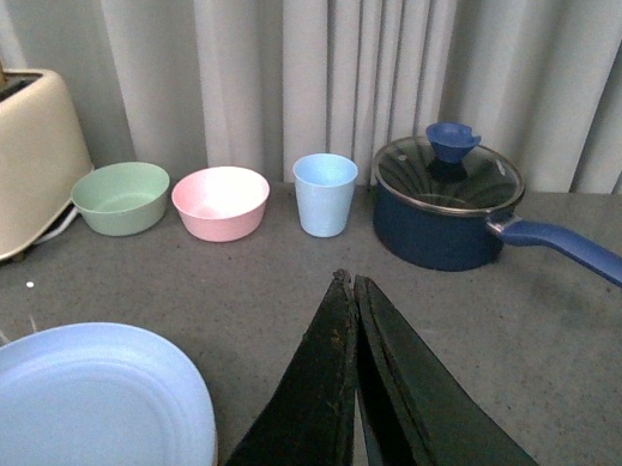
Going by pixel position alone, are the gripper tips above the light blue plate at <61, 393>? Yes.
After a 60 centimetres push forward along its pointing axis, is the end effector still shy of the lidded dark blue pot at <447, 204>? No
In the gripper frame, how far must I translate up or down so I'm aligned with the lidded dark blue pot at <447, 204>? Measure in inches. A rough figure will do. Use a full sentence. In the gripper frame, the vertical correction needed to align with the lidded dark blue pot at <447, 204> is 8 inches down.
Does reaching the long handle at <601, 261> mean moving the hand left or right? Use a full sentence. The side of the gripper that the long handle at <601, 261> is on is the right.
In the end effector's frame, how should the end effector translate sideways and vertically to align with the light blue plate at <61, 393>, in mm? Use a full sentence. In the tool frame, pointing the fingers straight at the light blue plate at <61, 393> calls for a shift of 198 millimetres to the left and 261 millimetres down.
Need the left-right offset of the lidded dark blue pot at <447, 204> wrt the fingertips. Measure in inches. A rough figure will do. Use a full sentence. To be in line with the lidded dark blue pot at <447, 204>, the fingertips should slide 6 inches to the right.
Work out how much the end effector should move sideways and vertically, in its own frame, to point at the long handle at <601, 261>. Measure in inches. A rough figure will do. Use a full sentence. To center the long handle at <601, 261> on the tool axis, the gripper moves 10 inches to the right and 8 inches down.
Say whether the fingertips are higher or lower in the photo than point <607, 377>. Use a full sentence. The fingertips are higher in the photo.
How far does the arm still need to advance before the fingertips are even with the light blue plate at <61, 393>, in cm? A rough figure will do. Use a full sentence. The forward distance from the fingertips along the approach axis to the light blue plate at <61, 393> is 16 centimetres.
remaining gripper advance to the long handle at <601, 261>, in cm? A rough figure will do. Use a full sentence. Along where the gripper points, the separation between its tips and the long handle at <601, 261> is 24 centimetres.
